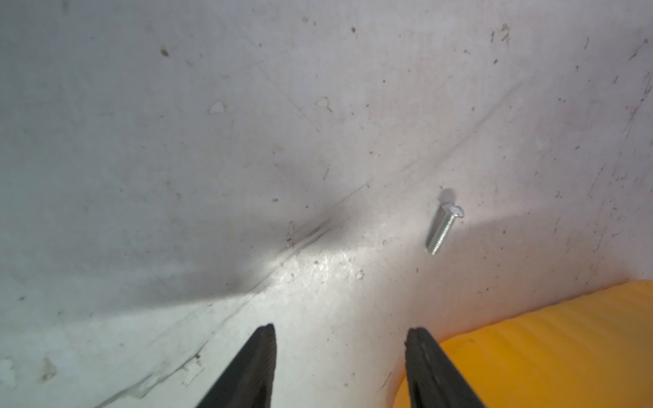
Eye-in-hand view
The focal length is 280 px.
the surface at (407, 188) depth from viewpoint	11.4cm
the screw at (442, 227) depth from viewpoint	12.2cm
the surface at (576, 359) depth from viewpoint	12.5cm
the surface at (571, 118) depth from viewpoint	12.5cm
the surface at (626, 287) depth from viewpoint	17.0cm
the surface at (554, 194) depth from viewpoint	13.8cm
